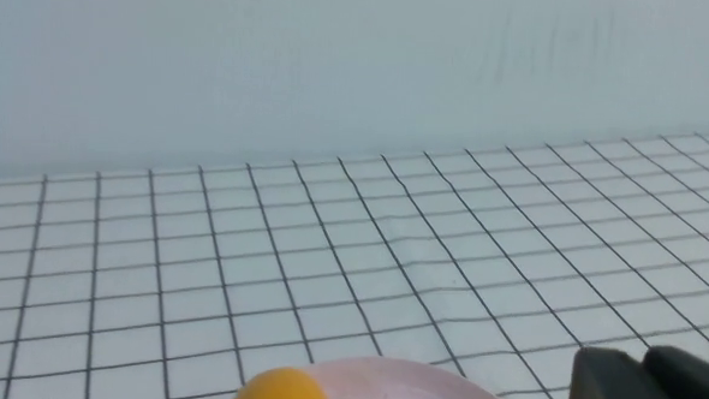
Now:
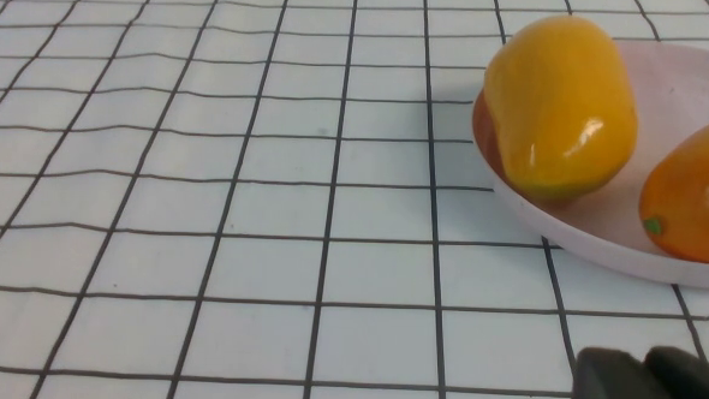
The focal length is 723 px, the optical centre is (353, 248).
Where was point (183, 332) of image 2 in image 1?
out of view
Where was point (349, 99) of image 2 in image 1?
out of view
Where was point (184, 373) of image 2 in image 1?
out of view
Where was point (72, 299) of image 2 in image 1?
out of view
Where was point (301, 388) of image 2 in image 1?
out of view
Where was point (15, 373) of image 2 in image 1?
out of view
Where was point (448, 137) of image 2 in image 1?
out of view
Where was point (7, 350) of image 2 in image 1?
out of view
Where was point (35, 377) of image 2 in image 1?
out of view
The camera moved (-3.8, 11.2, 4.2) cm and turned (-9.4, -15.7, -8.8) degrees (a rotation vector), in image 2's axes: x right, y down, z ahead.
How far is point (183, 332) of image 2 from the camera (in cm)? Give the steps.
In image 1: out of view, so can't triangulate
Depth by eye ≈ 27.5 cm
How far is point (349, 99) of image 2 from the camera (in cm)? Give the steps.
In image 1: out of view, so can't triangulate
Depth by eye ≈ 39.3 cm
